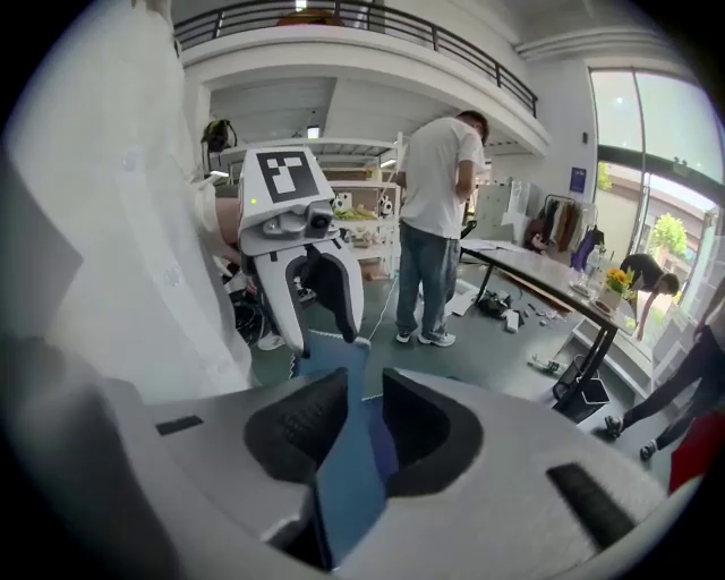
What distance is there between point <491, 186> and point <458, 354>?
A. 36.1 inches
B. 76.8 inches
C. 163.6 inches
C. 163.6 inches
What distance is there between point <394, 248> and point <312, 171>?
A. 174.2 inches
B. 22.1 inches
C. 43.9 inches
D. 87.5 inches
D. 87.5 inches
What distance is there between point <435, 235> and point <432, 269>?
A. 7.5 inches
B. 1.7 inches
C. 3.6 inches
A. 7.5 inches
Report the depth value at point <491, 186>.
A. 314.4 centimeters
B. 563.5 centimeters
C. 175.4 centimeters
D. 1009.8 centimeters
A. 314.4 centimeters
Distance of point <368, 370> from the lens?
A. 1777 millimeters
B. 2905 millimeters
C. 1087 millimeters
C. 1087 millimeters
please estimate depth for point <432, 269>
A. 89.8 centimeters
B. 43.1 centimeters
A. 89.8 centimeters
